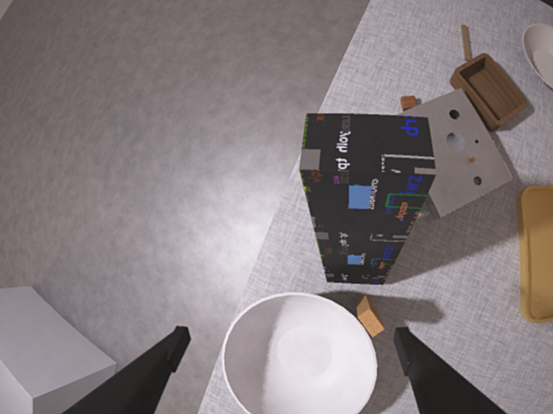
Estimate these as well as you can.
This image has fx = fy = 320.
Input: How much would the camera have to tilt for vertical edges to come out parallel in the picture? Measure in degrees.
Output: 75
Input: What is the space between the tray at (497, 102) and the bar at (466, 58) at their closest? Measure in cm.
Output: 0.7
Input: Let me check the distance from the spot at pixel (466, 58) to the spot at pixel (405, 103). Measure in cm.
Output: 14.3
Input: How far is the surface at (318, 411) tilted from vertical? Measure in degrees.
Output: 33
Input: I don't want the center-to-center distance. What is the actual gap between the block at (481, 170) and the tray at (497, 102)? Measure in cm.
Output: 1.1
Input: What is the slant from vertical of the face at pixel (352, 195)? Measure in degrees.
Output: 19
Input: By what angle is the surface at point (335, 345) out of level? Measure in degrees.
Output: 13
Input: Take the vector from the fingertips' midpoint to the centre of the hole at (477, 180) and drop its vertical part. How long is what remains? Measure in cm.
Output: 22.7
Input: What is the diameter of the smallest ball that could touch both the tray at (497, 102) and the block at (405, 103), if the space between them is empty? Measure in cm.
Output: 6.9
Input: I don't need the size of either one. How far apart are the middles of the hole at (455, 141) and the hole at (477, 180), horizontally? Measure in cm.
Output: 5.9
